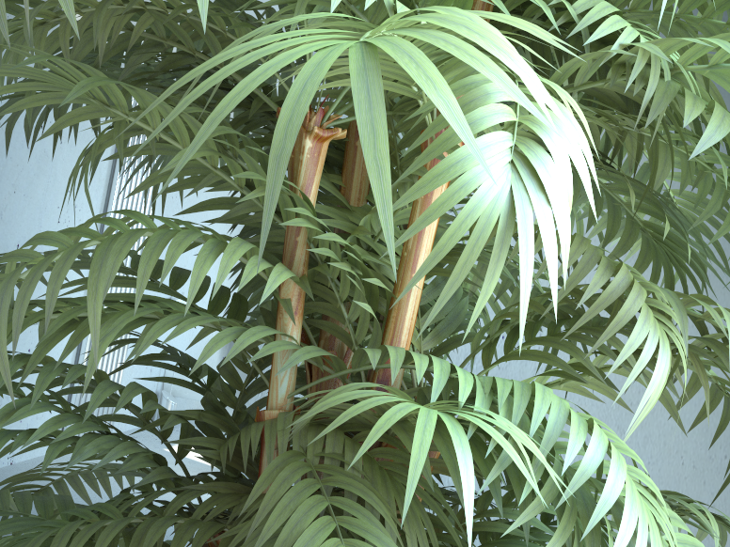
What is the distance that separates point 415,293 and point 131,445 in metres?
0.28

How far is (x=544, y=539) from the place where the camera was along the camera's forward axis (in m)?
0.75

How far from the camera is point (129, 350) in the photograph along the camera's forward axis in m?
1.91

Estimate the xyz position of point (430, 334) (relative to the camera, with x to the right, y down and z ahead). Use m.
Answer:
(0.06, 0.06, 0.77)

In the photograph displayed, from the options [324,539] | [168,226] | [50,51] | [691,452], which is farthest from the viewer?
[691,452]

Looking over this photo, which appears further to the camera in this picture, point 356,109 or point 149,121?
point 149,121

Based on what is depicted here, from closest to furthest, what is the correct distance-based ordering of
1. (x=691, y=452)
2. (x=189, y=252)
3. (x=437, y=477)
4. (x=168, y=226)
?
(x=168, y=226)
(x=437, y=477)
(x=691, y=452)
(x=189, y=252)

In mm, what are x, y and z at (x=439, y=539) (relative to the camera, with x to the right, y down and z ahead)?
(57, 203, 642)

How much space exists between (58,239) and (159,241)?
0.27ft

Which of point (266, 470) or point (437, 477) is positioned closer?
point (266, 470)

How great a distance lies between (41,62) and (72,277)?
4.57ft

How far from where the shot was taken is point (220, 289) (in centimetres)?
82

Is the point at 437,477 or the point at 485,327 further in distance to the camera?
the point at 437,477

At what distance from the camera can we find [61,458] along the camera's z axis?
192cm

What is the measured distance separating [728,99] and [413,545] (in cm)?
147

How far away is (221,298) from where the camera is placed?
80cm

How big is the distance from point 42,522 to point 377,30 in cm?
54

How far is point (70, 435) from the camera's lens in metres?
0.69

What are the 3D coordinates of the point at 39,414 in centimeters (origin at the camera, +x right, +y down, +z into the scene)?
(-75, 33, 193)

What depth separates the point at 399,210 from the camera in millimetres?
745

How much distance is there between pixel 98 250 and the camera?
2.02 ft

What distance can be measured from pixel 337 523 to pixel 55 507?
2.16 ft

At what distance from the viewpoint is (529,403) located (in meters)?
0.67
